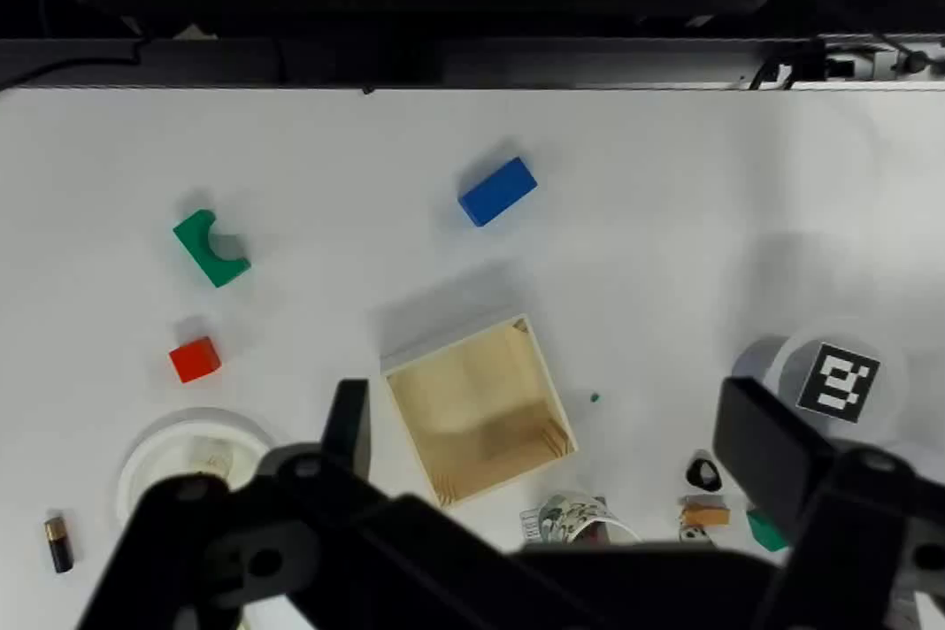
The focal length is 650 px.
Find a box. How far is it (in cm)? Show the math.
Location: (473, 394)
Opposite edges: (452, 340), (507, 482)
Apparent size = √((507 − 452)² + (482 − 340)²) = 152 px
Physical size ≈ 13.5 cm
Distance = focal length × physical size / apparent size = 650 × 13.5 / 152 = 57.7 cm
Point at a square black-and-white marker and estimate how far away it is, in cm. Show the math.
Location: (842, 372)
Opposite edges: (826, 415), (850, 351)
Apparent size = √((850 − 826)² + (415 − 351)²) = 68 px
Physical size ≈ 5.9 cm
Distance = focal length × physical size / apparent size = 650 × 5.9 / 68 = 56.4 cm
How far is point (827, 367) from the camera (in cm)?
53.9
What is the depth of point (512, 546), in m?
0.63
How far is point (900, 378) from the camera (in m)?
0.56
